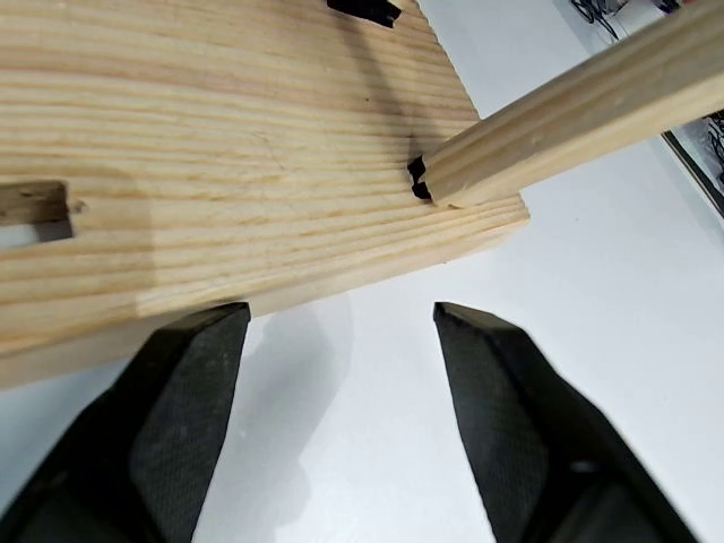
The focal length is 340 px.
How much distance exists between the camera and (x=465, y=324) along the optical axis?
3.18 inches

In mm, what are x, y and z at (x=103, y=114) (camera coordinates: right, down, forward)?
(-65, -46, 89)

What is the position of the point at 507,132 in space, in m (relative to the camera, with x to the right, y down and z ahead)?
(0.050, -0.052, 0.112)

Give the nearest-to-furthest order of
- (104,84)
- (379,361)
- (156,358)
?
1. (156,358)
2. (104,84)
3. (379,361)

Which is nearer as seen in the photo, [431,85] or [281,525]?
[281,525]

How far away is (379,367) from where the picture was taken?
0.13 meters

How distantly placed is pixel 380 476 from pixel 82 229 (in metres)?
0.11

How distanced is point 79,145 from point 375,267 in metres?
0.09

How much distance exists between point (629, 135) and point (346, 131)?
0.288 ft

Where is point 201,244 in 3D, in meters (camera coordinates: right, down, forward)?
(-0.040, -0.012, 0.090)

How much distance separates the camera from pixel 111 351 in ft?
0.29

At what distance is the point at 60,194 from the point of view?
8.2cm

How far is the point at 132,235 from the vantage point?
8.3 centimetres

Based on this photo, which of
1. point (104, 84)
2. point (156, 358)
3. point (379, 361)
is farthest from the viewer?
point (379, 361)

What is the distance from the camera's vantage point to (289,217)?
0.343 feet

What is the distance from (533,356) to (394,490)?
0.07 m

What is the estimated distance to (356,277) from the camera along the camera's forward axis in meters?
0.12

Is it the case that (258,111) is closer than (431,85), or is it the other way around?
(258,111)

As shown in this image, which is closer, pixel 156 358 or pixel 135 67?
pixel 156 358

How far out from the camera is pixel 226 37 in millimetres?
115

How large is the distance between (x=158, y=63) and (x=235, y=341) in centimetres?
8.4

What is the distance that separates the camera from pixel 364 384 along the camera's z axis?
121 mm

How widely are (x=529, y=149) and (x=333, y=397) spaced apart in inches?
4.00
